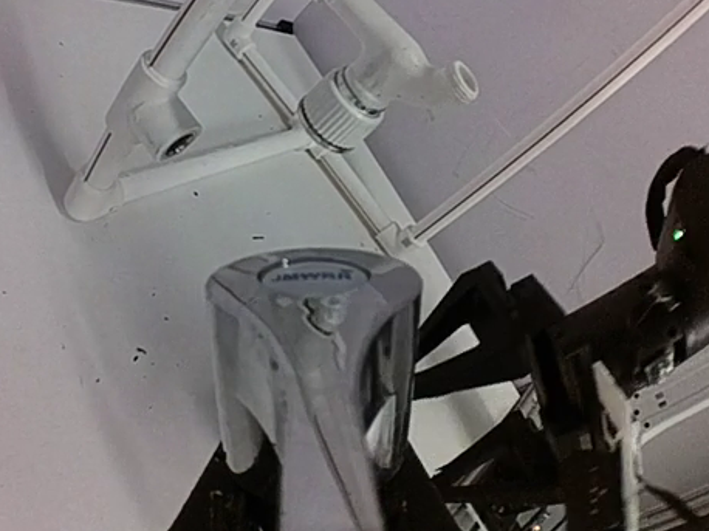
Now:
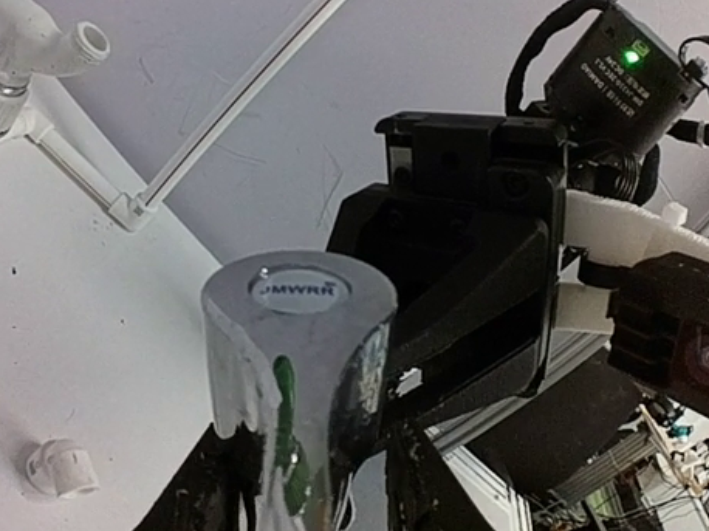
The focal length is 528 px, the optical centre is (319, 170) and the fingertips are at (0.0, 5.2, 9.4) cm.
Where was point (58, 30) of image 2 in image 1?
[428, 63]
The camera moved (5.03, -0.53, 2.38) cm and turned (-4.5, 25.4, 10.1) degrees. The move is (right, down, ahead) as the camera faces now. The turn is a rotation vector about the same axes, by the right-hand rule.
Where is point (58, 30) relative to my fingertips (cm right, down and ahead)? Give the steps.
In image 1: (428, 63)
Lens distortion: too large to triangulate
Estimated depth: about 20.7 cm
Right of the camera: about -11.5 cm
Down from the camera: about -6.2 cm
Offset = (right, down, depth) - fingertips = (-11.5, -6.2, 20.7) - (0.0, 5.2, 9.4) = (-11.5, -11.4, 11.3) cm
Between the fingers? no
